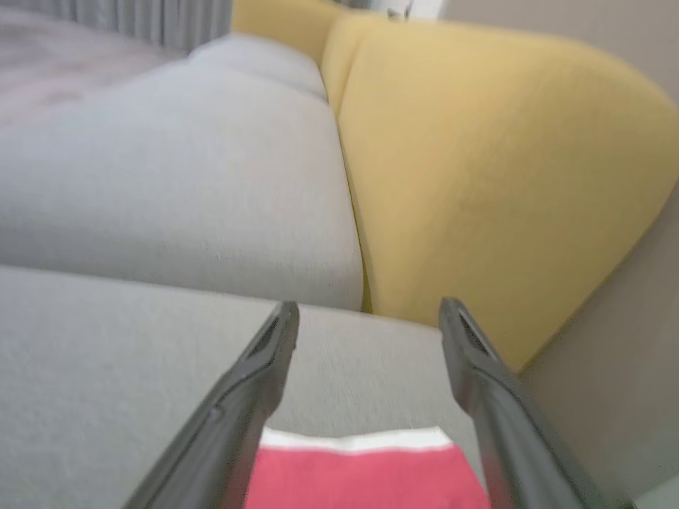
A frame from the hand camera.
How far off is the point at (x=573, y=22) from the point at (x=218, y=88)? Use centimetres. -> ~83.2 centimeters
Compared with the backrest at (x=496, y=177), is the point at (x=335, y=348) closer to the camera? Answer yes or no. -> yes
Which one is more distant from the lens: the point at (x=218, y=88) or the point at (x=537, y=166)? -> the point at (x=218, y=88)
distance camera the point at (x=535, y=95)
Use centimetres. -> ~37.1 centimeters
Say whether the point at (x=362, y=454) is located less than 50 centimeters from the camera that shot this. Answer yes or no. -> yes
Any idea how far the backrest at (x=496, y=177) is from the point at (x=609, y=371)? Use centimetres. -> ~35.2 centimeters
For this image, determine the depth of the point at (x=609, y=371). Use centimetres. -> ~47.6 centimeters
Judge whether the point at (x=573, y=22) lies more than 50 centimeters away from the camera. Answer yes or no. -> yes
